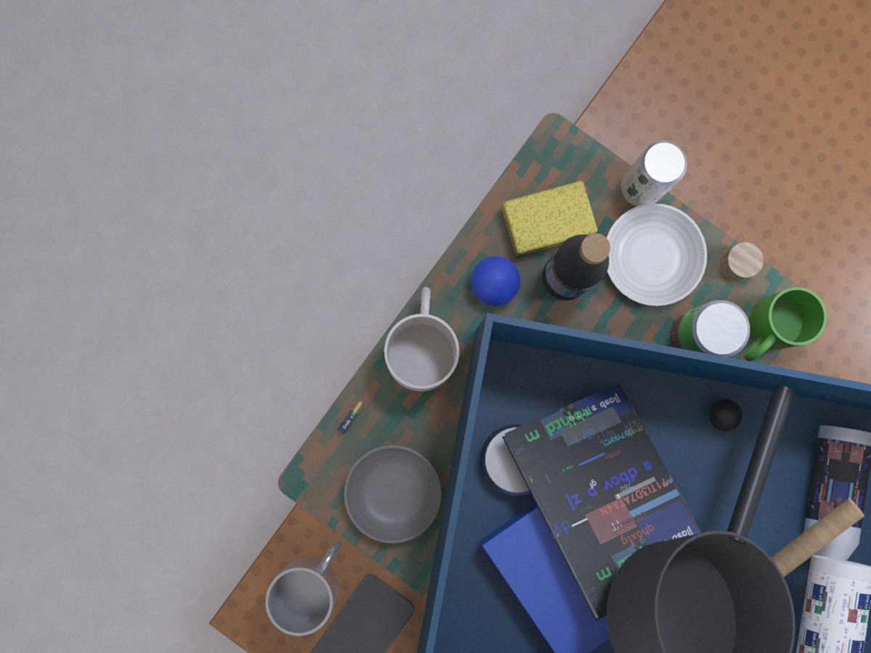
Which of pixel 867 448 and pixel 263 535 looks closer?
pixel 867 448

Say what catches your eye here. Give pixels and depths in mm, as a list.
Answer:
- cylinder (741, 262): 1380 mm
- mug (789, 320): 1410 mm

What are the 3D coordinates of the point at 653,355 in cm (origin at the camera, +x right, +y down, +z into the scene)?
(23.5, 3.1, 122.7)

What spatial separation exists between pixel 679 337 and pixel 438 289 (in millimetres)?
299

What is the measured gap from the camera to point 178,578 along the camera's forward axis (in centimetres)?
224.4

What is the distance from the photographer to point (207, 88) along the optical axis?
233.1 centimetres

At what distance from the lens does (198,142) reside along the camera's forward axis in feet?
7.61

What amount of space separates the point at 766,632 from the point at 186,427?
1368mm

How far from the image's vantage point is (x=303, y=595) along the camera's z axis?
53.90 inches

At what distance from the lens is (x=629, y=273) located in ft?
4.63

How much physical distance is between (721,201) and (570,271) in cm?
28.8

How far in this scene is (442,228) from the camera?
2315 mm

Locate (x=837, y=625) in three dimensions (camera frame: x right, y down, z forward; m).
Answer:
(0.429, 0.319, 1.213)

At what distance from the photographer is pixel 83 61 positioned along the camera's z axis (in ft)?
7.64

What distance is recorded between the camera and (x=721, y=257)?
1.42 meters

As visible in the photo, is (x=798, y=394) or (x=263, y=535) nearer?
(x=798, y=394)

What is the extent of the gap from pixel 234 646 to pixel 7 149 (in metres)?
1.10
